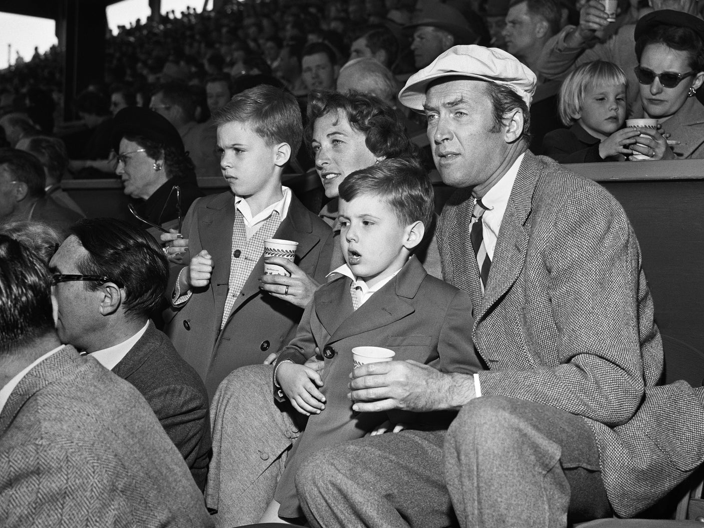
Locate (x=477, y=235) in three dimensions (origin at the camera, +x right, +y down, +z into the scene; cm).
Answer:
(47, -11, 305)

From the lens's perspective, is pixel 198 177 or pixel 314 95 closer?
pixel 314 95

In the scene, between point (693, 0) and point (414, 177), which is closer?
point (414, 177)

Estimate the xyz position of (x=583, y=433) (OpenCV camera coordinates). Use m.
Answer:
(0.67, 0.49, 2.35)

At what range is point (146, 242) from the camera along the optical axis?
294 centimetres

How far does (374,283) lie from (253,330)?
29.3 inches

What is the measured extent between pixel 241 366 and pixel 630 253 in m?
1.62

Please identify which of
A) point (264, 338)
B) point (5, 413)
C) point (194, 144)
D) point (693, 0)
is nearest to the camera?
point (5, 413)

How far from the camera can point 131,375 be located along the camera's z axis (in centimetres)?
275

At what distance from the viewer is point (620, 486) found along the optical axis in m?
2.39

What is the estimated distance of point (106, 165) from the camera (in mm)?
7876

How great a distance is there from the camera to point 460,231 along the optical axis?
124 inches

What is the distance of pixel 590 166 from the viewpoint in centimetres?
362

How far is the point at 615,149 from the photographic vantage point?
381 cm

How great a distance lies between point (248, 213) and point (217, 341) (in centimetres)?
60

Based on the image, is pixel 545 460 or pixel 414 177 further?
pixel 414 177

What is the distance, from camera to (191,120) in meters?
7.65

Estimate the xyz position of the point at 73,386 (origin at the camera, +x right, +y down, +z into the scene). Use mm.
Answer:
(-614, 270, 1789)

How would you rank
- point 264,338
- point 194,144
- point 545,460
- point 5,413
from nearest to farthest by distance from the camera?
1. point 5,413
2. point 545,460
3. point 264,338
4. point 194,144

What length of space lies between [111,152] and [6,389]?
569cm

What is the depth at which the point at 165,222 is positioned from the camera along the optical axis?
4670 millimetres

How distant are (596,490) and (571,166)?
1718mm

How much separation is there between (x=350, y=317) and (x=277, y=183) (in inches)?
42.7
